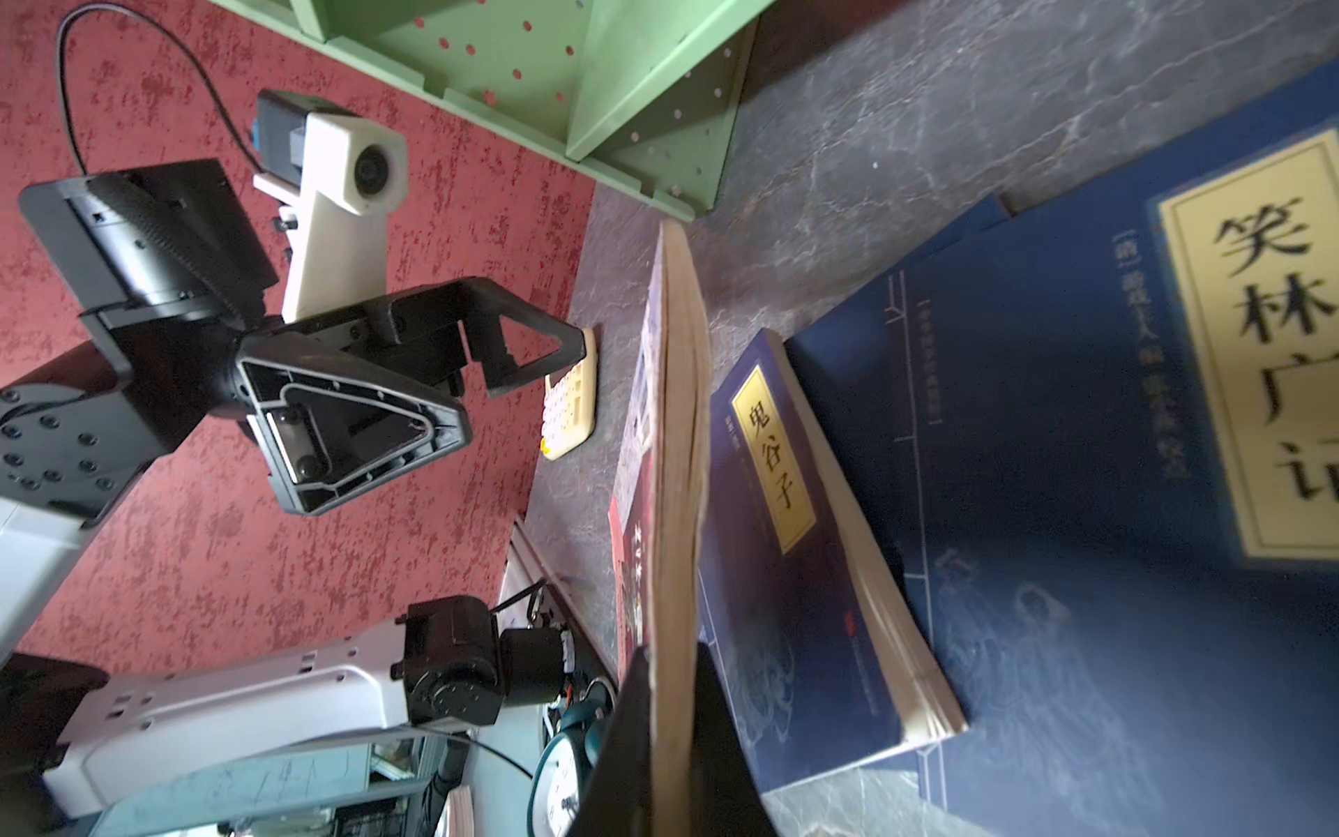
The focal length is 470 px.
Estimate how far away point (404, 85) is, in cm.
29.0
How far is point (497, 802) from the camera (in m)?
0.568
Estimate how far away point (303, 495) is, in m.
0.184
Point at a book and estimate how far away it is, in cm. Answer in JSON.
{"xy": [834, 684], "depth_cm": 17.6}
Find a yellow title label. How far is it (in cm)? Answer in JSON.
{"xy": [755, 408], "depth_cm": 25.5}
